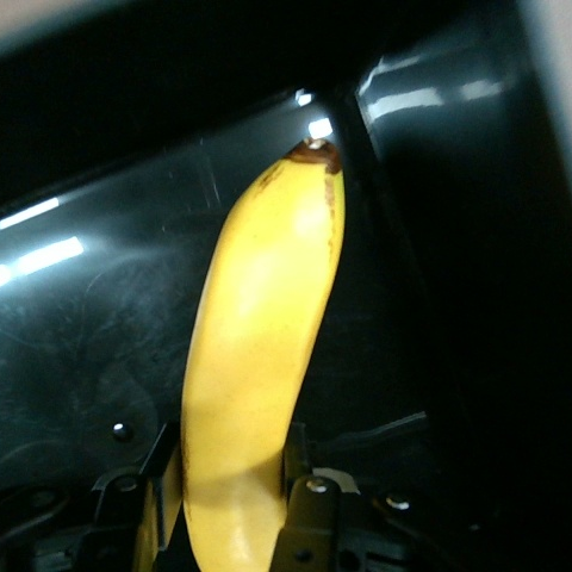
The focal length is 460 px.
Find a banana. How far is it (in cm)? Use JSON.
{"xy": [271, 277], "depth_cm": 12.0}
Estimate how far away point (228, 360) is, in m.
0.126
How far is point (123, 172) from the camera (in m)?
0.191
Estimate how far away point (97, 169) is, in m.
0.190
